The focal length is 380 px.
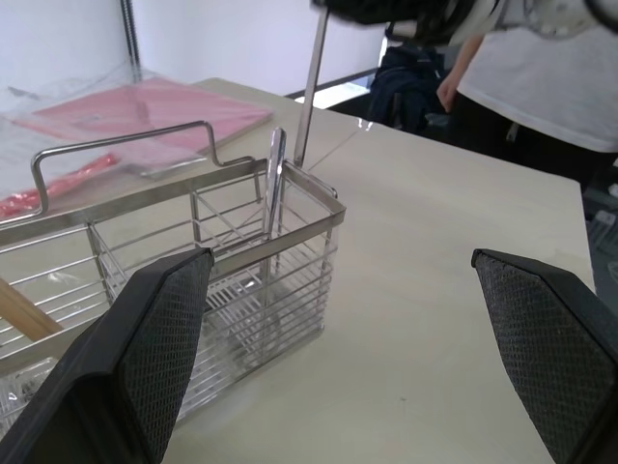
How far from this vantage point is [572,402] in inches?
2.54

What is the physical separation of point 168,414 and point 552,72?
39.26 inches

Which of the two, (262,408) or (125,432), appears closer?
(125,432)

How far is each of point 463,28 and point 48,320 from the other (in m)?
0.314

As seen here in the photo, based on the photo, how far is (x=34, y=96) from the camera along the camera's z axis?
2.121ft

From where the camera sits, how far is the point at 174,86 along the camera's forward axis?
0.743m

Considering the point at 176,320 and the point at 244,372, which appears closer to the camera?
the point at 176,320

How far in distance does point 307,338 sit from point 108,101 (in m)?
0.574

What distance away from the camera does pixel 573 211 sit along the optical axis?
0.591 meters

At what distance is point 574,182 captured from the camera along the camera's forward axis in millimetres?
760

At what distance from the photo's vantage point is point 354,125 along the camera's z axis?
0.755 meters

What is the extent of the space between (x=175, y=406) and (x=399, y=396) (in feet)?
0.824

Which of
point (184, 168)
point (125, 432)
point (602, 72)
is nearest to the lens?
point (125, 432)

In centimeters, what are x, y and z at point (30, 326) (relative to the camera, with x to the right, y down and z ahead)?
(-14.6, 4.9, 19.7)

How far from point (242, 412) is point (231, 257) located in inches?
5.33

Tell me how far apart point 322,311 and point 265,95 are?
0.628 m

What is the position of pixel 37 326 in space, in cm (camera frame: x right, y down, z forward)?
(-14.4, 4.9, 19.9)

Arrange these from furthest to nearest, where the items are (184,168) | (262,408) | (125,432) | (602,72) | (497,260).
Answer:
(602,72), (184,168), (262,408), (497,260), (125,432)

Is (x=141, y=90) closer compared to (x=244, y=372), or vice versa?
(x=244, y=372)

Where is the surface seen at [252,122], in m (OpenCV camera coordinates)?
(-0.097, -0.189, 0.651)

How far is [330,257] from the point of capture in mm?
256

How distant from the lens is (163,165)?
505 mm

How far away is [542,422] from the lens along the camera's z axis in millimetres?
73
